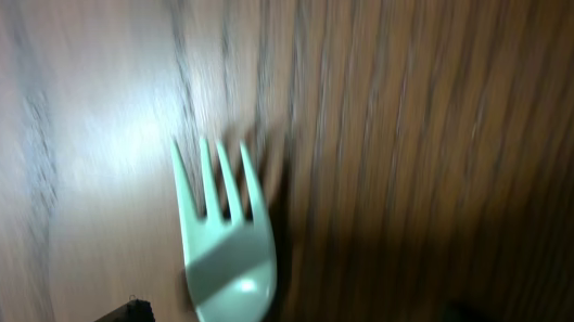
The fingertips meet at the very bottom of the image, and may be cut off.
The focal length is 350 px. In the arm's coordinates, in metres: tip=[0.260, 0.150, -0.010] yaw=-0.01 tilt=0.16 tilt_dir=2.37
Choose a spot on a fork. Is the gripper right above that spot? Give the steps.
Fork: at (230, 260)
Where the gripper would land: (293, 305)
Error right in the image ≈ -0.017 m
Error up in the image ≈ 0.015 m
Image right, in the arm's axes = (cos(yaw), sin(yaw)) = (cos(-0.01), sin(-0.01)) = (1.000, -0.010)
Image up, in the arm's axes = (-sin(yaw), cos(yaw)) = (0.010, 1.000)
Move = error right · image right + error up · image up = -0.017 · (1.000, -0.010) + 0.015 · (0.010, 1.000) = (-0.017, 0.015) m
Goal = tip + move = (0.260, 0.150) + (-0.017, 0.015) = (0.243, 0.165) m
Length of the move = √((-0.017)² + 0.015²) = 0.023 m
Lined up (within 0.02 m)? 0.023 ≥ 0.02, so no
